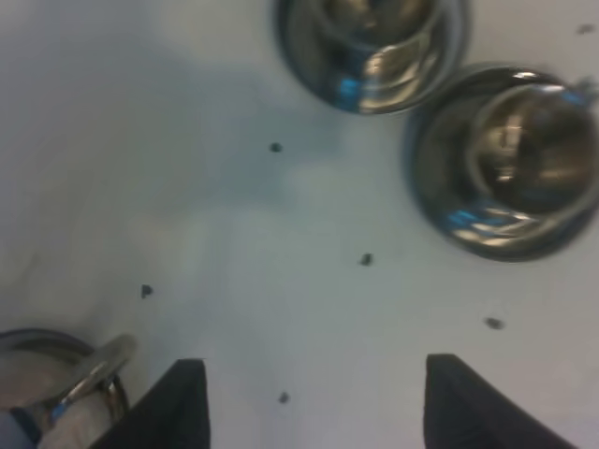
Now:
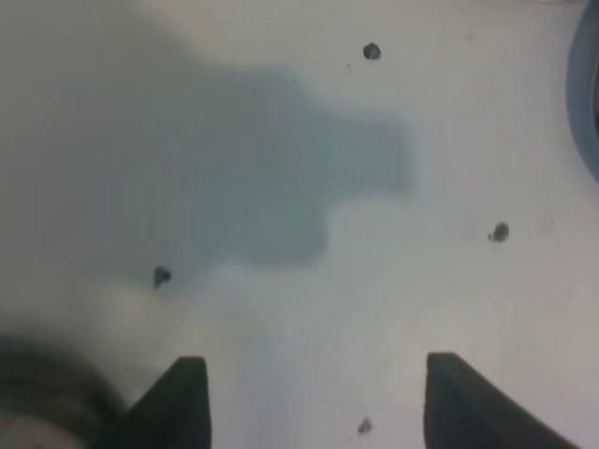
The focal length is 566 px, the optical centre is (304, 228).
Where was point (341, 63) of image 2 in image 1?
[262, 142]
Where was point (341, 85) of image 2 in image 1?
[263, 156]
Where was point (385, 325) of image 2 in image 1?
[298, 319]
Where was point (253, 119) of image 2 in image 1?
[206, 179]
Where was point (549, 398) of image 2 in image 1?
[419, 372]
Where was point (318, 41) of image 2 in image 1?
[247, 129]
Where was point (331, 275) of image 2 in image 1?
[260, 283]
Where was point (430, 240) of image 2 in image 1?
[327, 258]
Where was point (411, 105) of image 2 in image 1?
[309, 168]
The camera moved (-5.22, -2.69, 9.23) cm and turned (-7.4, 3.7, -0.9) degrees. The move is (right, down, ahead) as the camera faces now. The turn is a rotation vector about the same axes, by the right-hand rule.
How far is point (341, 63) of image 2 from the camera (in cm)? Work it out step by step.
Match in image 1: (262, 142)
Lens distortion: small
With the camera's turn undone = (262, 142) rotated by (7.4, -3.7, 0.9) degrees = (225, 63)
Shift in x = 225 - 341 = -116 px
Pixels from centre = 225 - 304 = -79 px
Depth = (focal length * move right - pixels from centre * move ahead) / shift = (566 * (-5.22) - (-79) * 9.23) / (-116) = (-2954.52 - (-729.17)) / (-116) = -2225.35 / (-116) = 19.2 cm
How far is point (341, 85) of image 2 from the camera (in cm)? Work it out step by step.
Match in image 1: (263, 156)
Lens distortion: small
With the camera's turn undone = (263, 156) rotated by (7.4, -3.7, 0.9) degrees = (226, 78)
Shift in x = 226 - 341 = -115 px
Pixels from centre = 226 - 304 = -78 px
Depth = (focal length * move right - pixels from centre * move ahead) / shift = (566 * (-5.22) - (-78) * 9.23) / (-115) = (-2954.52 - (-719.94)) / (-115) = -2234.58 / (-115) = 19.4 cm
